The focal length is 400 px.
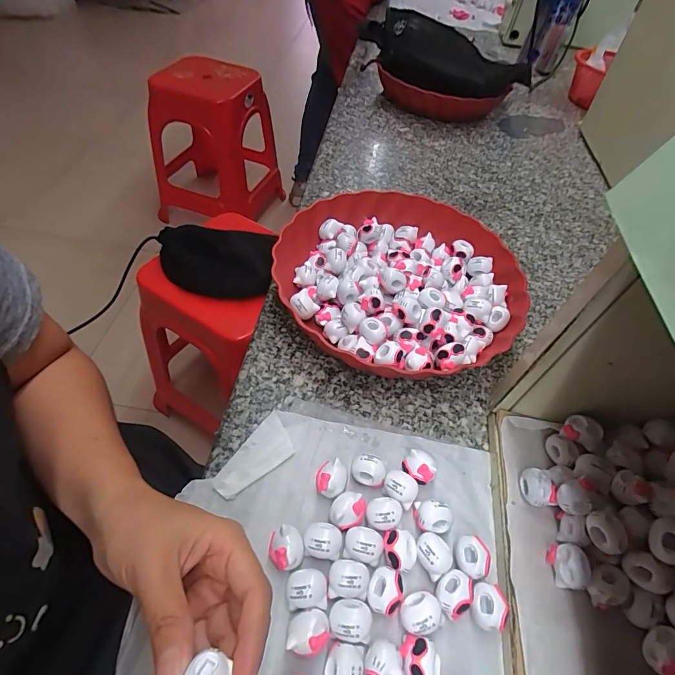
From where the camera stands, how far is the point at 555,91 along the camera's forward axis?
2.800 ft

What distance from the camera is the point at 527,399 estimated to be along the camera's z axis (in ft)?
1.015

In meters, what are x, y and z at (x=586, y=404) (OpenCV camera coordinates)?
(0.183, 0.050, 0.295)

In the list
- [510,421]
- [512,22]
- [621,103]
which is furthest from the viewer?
[512,22]

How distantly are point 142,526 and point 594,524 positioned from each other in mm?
271

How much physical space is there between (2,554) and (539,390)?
0.360 m

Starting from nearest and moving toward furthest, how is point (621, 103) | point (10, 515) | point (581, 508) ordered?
point (10, 515), point (581, 508), point (621, 103)

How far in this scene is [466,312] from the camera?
36.8 centimetres

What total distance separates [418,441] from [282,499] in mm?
114

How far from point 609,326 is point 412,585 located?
0.672 ft

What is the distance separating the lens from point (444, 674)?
234 mm

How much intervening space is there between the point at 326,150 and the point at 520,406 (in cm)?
50.3

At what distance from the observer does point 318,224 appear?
1.473ft

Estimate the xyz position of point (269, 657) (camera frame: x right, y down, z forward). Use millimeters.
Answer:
(-40, 188, 235)

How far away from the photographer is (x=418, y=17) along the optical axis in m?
0.762

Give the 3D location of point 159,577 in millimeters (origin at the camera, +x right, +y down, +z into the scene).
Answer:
(-85, 115, 191)

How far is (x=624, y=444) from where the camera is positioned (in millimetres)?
284

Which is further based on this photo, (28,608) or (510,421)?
(510,421)

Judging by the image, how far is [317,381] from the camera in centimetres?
35.8

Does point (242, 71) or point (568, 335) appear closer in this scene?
point (568, 335)

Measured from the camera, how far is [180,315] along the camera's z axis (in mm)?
757

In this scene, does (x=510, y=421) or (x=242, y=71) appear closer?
(x=510, y=421)

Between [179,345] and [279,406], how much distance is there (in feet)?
2.814
